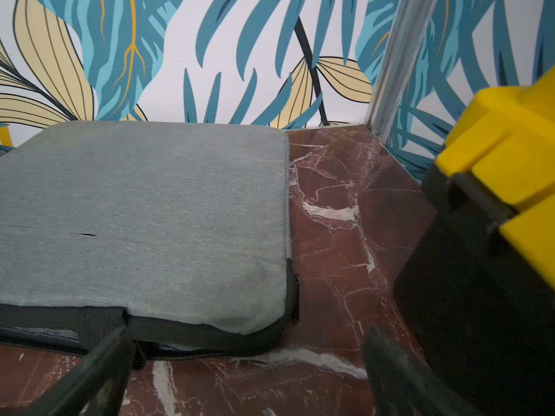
In a straight line, how far is the grey fabric laptop bag seen at [124, 223] from the fingertips?
(1) 0.187 m
(2) 0.042 m
(3) 0.089 m
Answer: (1)
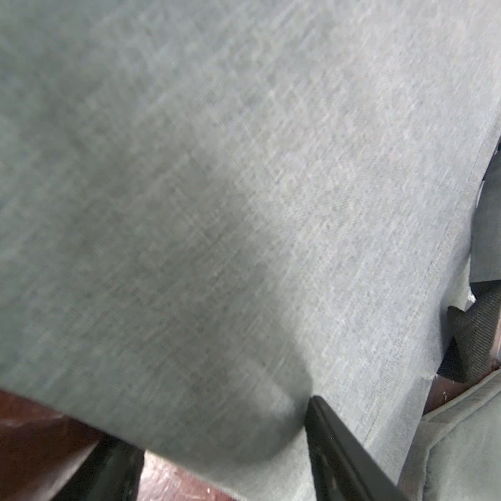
In a straight line, how far is the grey fabric seen at [465, 463] from the fingertips?
(1) 0.127 m
(2) 0.267 m
Answer: (2)
